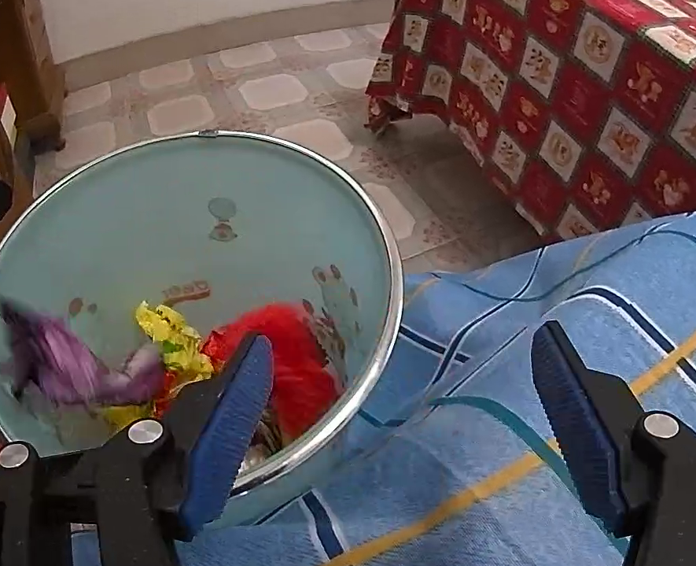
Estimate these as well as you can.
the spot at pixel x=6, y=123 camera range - 33.1 inches.
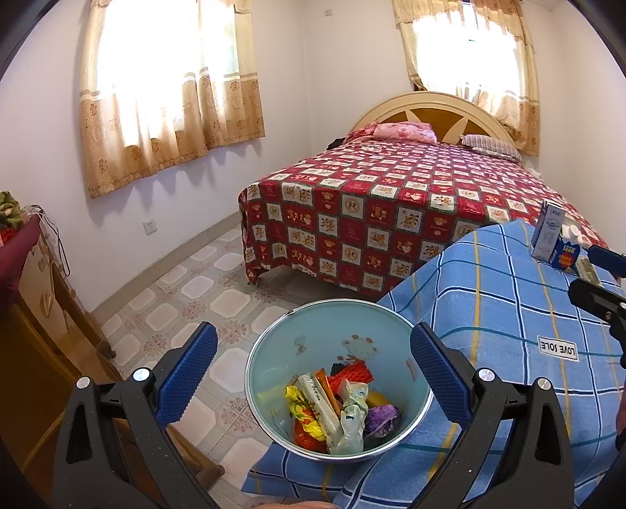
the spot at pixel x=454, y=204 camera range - 25.2 inches.
